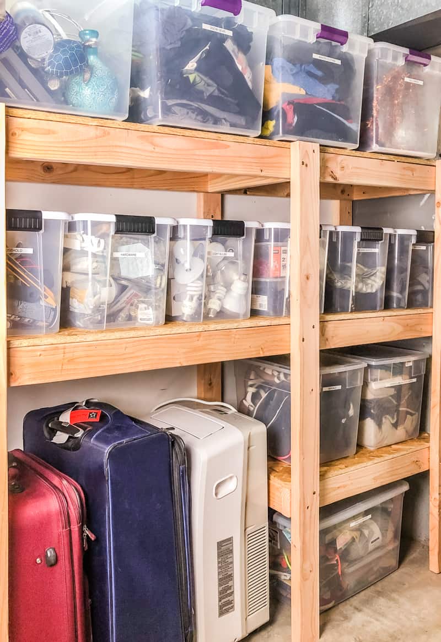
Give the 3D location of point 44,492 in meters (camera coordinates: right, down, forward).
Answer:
(-0.43, 0.42, 1.51)

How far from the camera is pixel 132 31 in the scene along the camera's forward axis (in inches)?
59.9

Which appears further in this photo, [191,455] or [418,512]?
[418,512]

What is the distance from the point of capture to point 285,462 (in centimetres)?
205

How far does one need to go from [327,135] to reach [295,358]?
2.25 ft

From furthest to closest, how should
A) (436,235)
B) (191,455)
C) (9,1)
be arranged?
(436,235) → (191,455) → (9,1)

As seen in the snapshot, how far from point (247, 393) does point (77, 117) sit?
1.16 m

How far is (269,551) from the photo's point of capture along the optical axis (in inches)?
83.0

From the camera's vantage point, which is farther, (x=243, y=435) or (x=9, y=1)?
(x=243, y=435)

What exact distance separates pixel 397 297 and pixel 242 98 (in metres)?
0.96

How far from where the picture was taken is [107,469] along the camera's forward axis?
1.50 meters

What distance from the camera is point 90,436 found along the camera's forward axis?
1596 millimetres

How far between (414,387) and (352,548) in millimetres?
631

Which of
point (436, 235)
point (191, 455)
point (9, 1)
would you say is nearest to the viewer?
point (9, 1)

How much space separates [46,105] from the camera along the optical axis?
55.6 inches

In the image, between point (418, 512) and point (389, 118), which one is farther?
point (418, 512)

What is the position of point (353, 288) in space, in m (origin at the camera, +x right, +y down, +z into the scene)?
(0.45, -0.11, 2.08)

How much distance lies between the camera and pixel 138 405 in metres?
2.22

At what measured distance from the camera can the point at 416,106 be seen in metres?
2.05

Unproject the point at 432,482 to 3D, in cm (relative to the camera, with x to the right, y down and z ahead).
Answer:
(79, 60, 228)

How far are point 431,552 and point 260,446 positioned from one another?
0.91 meters

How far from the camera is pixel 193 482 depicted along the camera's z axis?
172cm

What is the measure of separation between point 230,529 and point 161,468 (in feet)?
1.13
